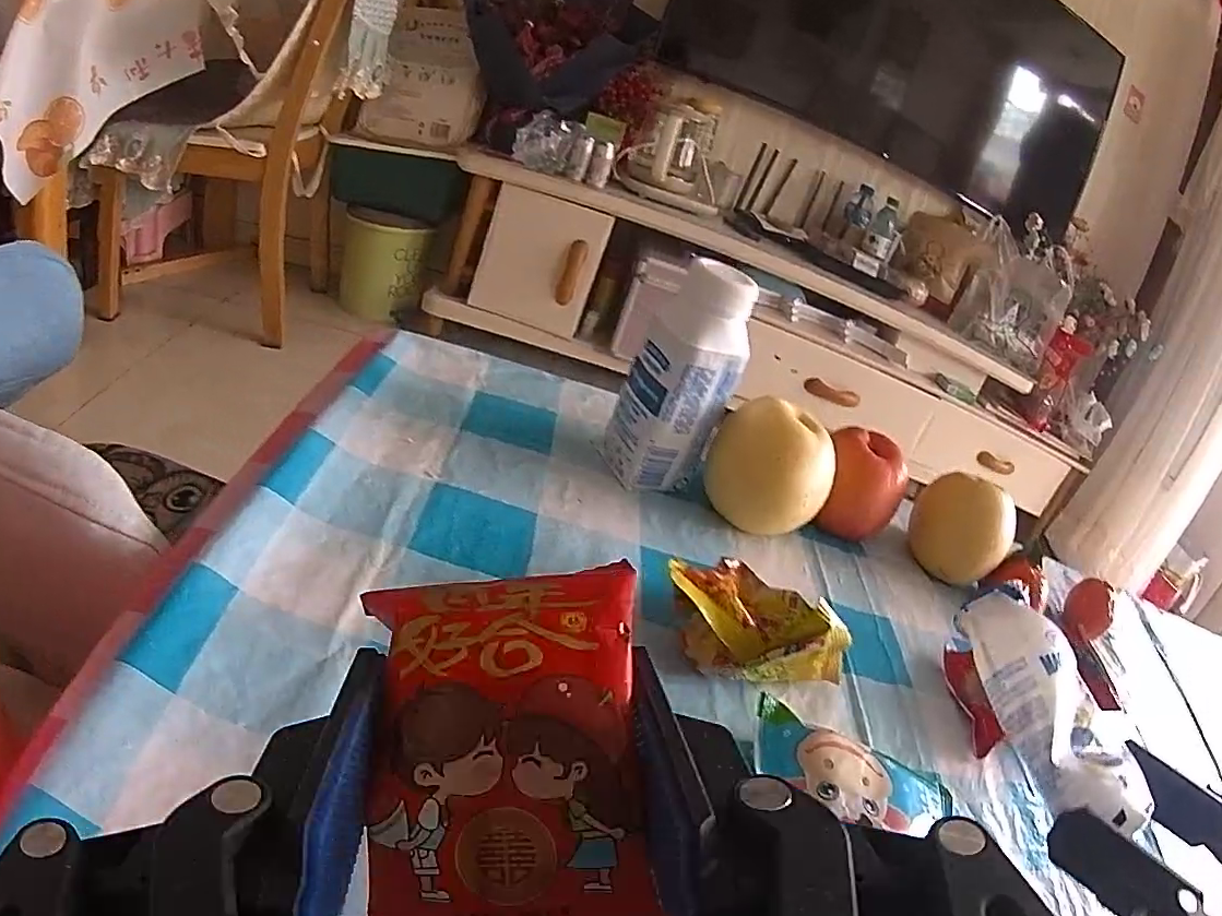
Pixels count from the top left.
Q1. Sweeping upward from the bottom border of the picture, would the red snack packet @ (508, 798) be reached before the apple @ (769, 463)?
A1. Yes

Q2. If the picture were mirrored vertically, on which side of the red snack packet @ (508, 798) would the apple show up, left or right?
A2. Right

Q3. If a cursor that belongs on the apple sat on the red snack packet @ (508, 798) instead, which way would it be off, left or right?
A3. Left

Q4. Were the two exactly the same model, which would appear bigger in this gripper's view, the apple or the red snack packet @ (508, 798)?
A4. The red snack packet

